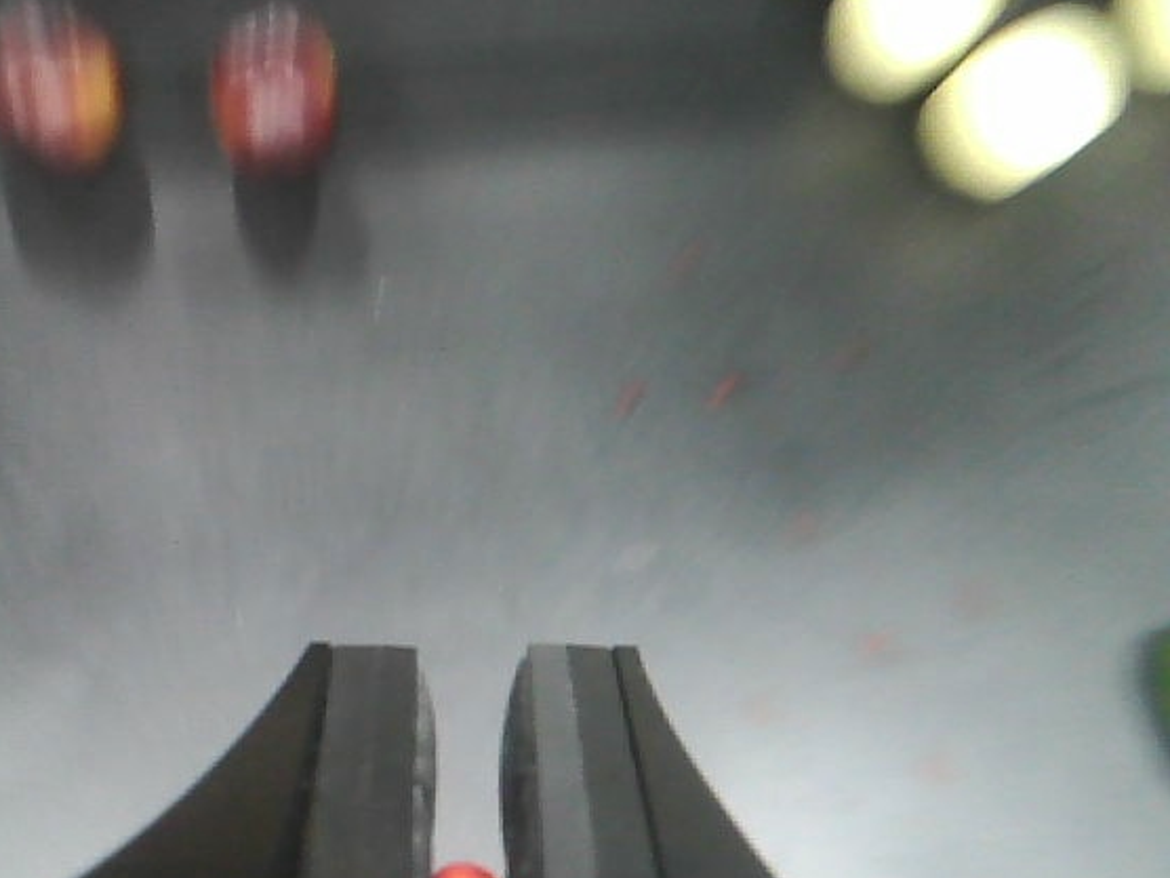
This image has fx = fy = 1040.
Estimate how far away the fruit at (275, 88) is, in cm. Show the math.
True span ≈ 6.2 cm
Endpoints: (211, 88), (335, 88)
Apparent span = 335 − 211 = 124 px
Distance from the camera = focal length × true span / apparent span = 1040 × 6.2 / 124 = 52.0 cm
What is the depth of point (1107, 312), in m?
0.572
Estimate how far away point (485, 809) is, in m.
0.398
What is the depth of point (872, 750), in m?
0.427
